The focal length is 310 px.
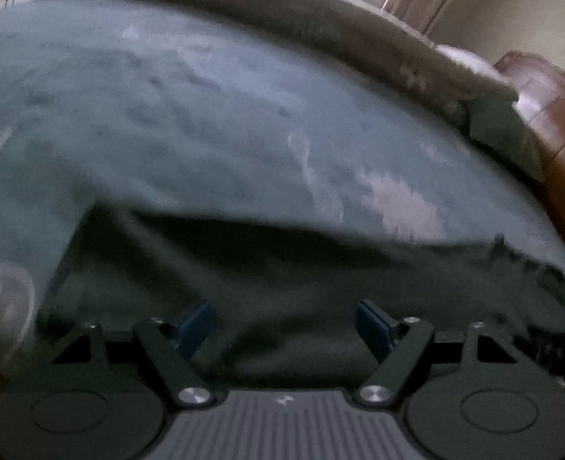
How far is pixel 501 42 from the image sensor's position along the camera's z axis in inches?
59.18

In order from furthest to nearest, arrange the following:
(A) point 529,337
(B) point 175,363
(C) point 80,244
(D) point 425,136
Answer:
(D) point 425,136 > (A) point 529,337 > (C) point 80,244 > (B) point 175,363

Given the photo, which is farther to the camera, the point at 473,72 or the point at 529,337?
the point at 473,72

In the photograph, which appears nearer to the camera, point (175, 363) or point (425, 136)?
point (175, 363)

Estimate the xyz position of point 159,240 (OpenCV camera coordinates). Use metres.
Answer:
(-0.080, 0.007, 0.189)

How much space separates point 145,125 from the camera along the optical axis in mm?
276

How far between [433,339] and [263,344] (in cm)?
11.5

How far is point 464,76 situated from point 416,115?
0.38 m

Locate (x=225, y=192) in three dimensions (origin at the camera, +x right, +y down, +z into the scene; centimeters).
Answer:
(-4.9, -3.2, 25.9)

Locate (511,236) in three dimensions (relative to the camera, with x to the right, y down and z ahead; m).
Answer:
(0.473, 0.015, 0.507)

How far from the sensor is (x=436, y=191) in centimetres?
46.3

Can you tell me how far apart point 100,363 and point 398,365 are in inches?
3.02

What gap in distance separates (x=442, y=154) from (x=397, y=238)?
44.1 centimetres

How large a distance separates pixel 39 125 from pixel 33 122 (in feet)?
0.03

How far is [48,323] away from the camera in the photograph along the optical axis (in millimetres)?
129

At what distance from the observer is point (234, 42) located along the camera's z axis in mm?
593

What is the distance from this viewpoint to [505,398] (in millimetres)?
46

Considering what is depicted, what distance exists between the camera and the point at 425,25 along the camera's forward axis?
194.3 centimetres

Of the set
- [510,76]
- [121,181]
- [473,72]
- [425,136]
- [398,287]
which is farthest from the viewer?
[510,76]

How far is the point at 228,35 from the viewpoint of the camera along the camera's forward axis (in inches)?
24.59

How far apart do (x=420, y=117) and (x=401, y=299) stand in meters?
0.75

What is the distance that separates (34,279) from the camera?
5.57 inches

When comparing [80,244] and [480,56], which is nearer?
[80,244]
